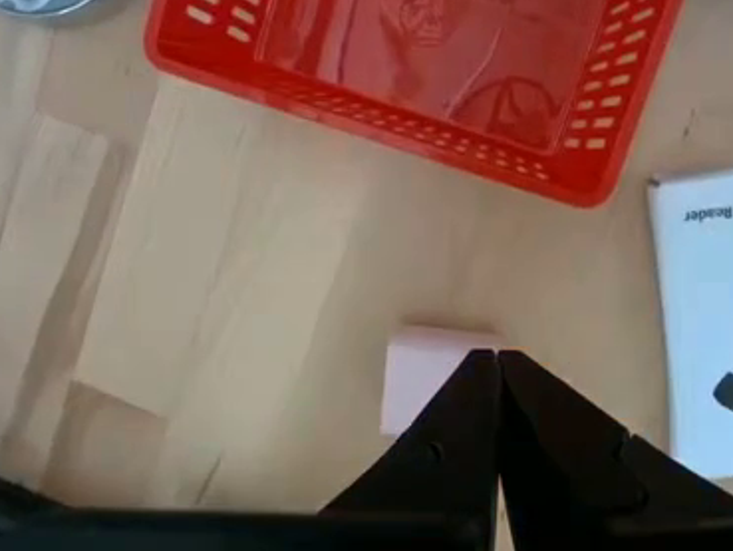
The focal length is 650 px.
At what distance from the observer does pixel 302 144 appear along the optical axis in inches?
10.28

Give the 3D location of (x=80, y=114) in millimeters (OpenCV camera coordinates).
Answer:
(-118, -67, 274)

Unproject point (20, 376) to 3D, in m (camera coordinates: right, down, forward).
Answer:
(-0.153, 0.045, 0.297)

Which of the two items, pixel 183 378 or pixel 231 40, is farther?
pixel 183 378

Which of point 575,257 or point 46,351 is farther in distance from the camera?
point 46,351

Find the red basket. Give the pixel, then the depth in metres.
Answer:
(432, 38), 0.244 metres

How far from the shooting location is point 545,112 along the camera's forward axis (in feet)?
0.789

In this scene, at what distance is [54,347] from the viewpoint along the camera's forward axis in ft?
0.959

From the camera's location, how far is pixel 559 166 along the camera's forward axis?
226mm

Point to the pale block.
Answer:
[432,378]

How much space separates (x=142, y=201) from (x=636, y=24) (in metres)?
0.202

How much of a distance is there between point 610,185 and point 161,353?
197mm

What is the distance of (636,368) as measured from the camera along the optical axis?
252mm

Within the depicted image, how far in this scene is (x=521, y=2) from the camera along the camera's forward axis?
237mm

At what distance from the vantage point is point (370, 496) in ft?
0.196

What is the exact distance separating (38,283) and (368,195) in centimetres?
15.0

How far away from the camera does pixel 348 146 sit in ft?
0.847

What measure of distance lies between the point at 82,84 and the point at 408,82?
0.443 ft

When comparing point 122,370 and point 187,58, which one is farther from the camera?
point 122,370
